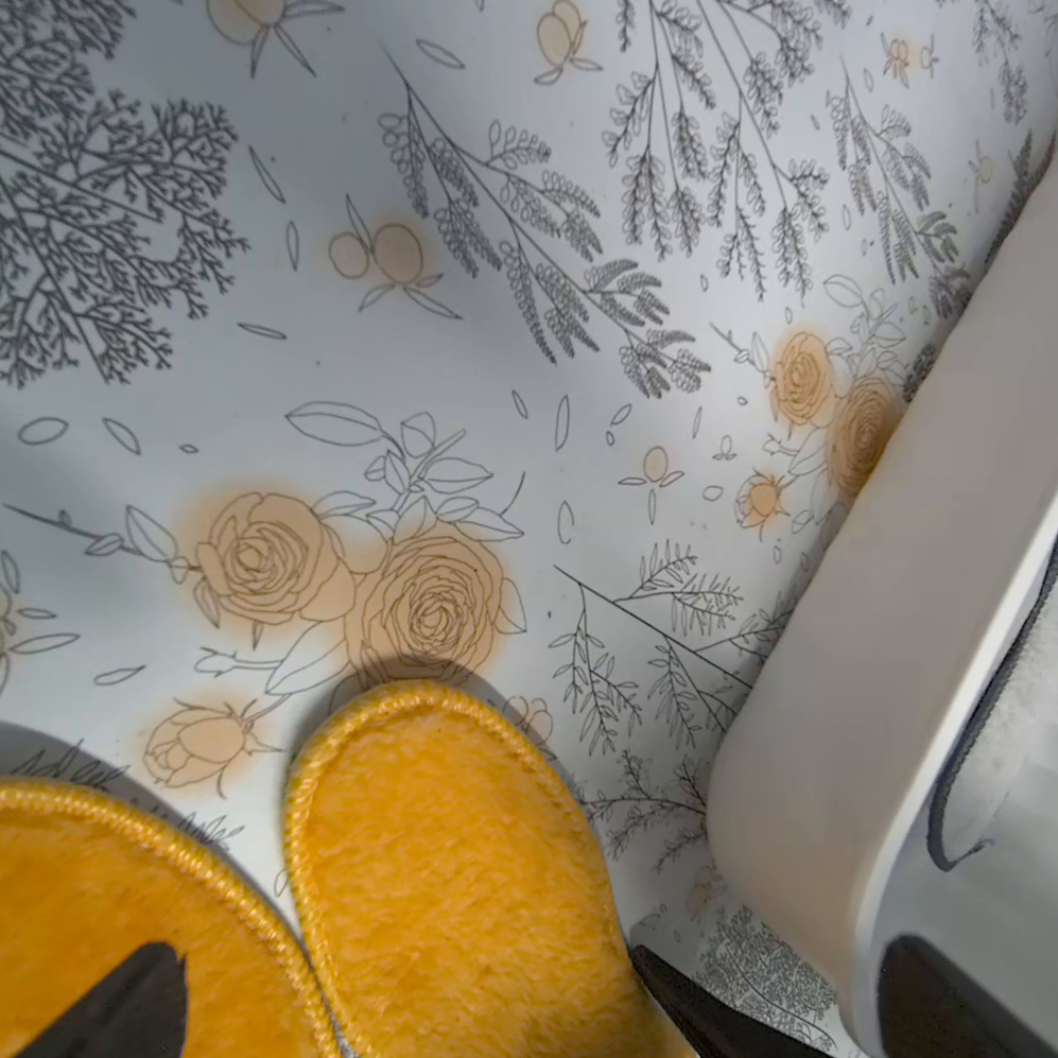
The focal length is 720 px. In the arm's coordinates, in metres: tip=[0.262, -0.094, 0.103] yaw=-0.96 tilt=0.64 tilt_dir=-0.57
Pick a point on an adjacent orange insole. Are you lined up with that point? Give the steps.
Adjacent orange insole: pixel (444, 864)
Where the gripper would land, going straight down: (313, 730)
Offset right in the image ~ 0.031 m
Offset up in the image ~ -0.043 m
Image right, in the arm's axes = (cos(yaw), sin(yaw)) = (cos(-0.96), sin(-0.96)) = (0.574, -0.819)
Image up, in the arm's axes = (-sin(yaw), cos(yaw)) = (0.819, 0.574)
Move = offset right * image right + offset up * image up = 0.031 * (0.574, -0.819) + (-0.043) * (0.819, 0.574) = (-0.017, -0.050) m
Target = tip + move = (0.262, -0.094) + (-0.017, -0.050) = (0.245, -0.144) m
Distance to move = sqrt((-0.017)**2 + (-0.050)**2) = 0.053 m
Lined up (within 0.02 m)? 0.053 >= 0.02, so no
